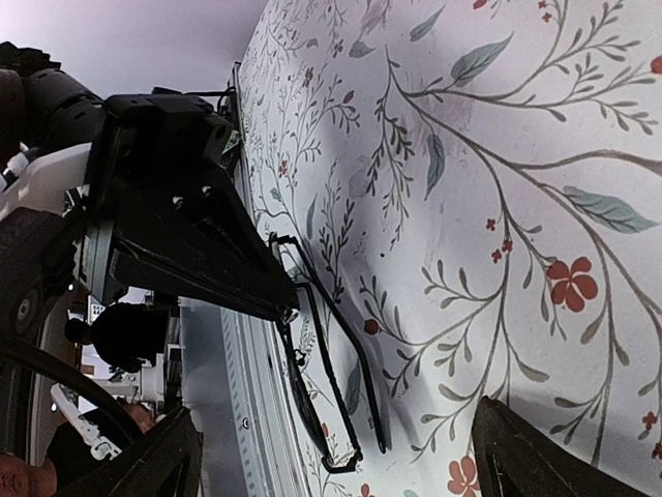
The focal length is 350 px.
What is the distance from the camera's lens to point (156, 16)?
0.49 m

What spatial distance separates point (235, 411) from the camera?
0.31 meters

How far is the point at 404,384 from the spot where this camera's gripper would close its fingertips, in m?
0.04

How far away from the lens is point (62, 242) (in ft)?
0.32

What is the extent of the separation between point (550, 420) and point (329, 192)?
16.3cm

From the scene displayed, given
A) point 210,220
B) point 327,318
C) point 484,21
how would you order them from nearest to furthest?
point 484,21
point 210,220
point 327,318

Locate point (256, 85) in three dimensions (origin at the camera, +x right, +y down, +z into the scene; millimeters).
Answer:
(-98, -205, 412)

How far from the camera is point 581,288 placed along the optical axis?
0.252 feet

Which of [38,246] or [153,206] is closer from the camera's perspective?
[38,246]

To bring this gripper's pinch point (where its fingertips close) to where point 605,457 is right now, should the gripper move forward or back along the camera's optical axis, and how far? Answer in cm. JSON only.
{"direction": "back", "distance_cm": 3.4}

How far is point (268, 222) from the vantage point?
290mm

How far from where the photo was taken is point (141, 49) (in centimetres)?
53.3

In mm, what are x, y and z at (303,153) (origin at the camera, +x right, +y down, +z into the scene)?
(-21, -66, 246)

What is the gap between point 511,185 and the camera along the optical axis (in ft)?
0.33

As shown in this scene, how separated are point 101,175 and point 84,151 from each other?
1.5 centimetres

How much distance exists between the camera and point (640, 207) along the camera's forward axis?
64 millimetres

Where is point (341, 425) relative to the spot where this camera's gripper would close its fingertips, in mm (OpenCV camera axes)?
(3, 37, 69)

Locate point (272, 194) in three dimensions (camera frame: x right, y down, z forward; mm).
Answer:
(-50, -44, 289)

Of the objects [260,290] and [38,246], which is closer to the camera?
[38,246]

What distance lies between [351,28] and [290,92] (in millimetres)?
98

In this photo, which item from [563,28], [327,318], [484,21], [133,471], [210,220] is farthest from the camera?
[327,318]

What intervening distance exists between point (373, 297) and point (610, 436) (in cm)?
11.1

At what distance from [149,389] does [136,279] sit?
0.93m

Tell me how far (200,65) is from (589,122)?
69.3 centimetres

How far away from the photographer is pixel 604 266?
72mm

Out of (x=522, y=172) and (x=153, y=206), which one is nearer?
(x=522, y=172)

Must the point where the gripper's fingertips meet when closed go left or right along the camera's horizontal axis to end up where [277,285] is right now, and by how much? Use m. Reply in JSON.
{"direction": "left", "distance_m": 0.025}
